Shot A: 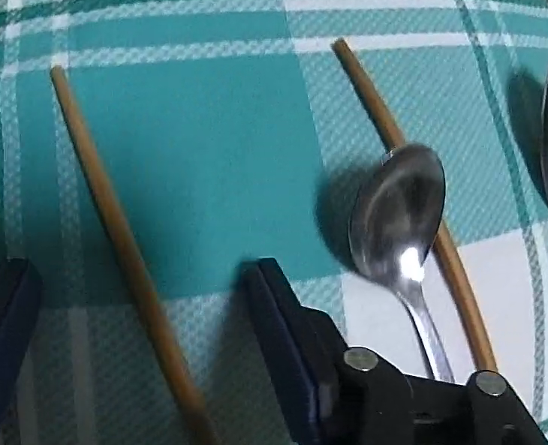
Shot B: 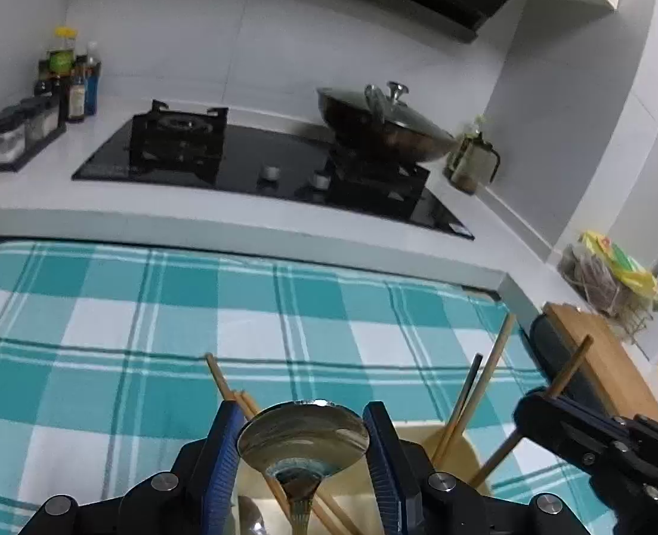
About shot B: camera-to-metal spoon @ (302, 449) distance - 98 millimetres.
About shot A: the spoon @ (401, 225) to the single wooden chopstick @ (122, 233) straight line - 75 millimetres.
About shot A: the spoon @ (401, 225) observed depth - 122 millimetres.
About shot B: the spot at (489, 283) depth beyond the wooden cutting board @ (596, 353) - 179 millimetres.
